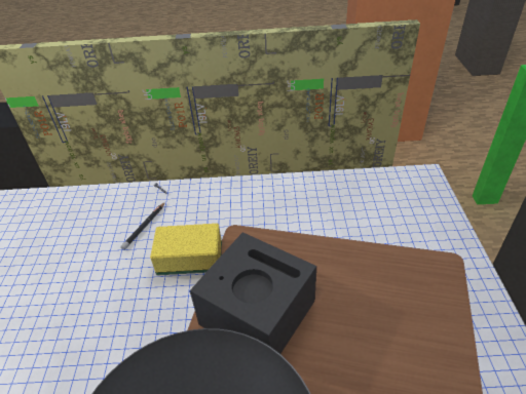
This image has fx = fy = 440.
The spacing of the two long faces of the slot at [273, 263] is 1.3 cm.
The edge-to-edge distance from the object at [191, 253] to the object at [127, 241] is 4.2 cm.
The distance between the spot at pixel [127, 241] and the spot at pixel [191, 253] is 12.3 cm.
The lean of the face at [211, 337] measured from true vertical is 35°.
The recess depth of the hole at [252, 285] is 1.0 cm.
